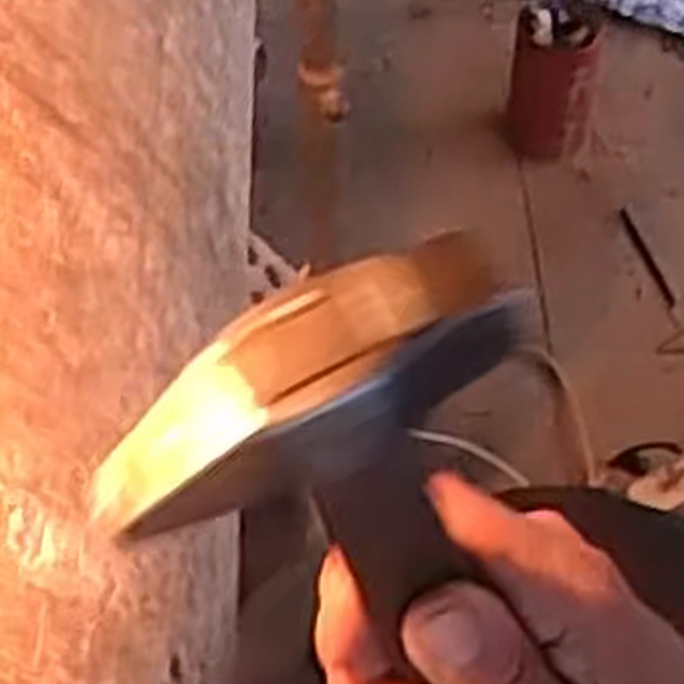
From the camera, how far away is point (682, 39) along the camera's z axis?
1.358 meters

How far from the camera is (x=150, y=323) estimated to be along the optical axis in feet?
1.798

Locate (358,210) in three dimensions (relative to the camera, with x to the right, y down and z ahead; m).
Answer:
(0.015, -0.118, 1.273)

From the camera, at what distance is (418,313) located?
25.6cm

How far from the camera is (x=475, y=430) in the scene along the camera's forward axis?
1122mm

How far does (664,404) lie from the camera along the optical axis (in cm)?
111.6

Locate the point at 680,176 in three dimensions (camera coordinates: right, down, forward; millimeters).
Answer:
(306, -149, 1260)

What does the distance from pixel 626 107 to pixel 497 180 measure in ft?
0.457

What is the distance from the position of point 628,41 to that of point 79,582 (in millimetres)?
1024

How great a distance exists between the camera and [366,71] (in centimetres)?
134.1

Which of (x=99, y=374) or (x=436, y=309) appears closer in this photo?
(x=436, y=309)

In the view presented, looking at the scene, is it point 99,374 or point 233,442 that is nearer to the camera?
point 233,442

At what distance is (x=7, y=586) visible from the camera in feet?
1.394

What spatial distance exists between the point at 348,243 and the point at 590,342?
0.244 metres

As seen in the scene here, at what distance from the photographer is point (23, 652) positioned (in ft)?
1.383

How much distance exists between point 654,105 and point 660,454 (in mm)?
433

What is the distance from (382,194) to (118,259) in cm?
77.1

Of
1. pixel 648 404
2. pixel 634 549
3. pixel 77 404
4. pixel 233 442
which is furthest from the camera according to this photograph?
pixel 648 404

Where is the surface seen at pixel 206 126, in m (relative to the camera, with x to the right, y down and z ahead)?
(-0.064, -0.102, 0.669)

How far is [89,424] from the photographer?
48.6cm

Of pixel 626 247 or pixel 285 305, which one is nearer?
pixel 285 305

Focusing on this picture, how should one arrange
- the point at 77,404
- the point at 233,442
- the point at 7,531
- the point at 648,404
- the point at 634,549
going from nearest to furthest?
the point at 233,442 → the point at 7,531 → the point at 77,404 → the point at 634,549 → the point at 648,404

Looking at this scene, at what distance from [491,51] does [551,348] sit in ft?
1.301
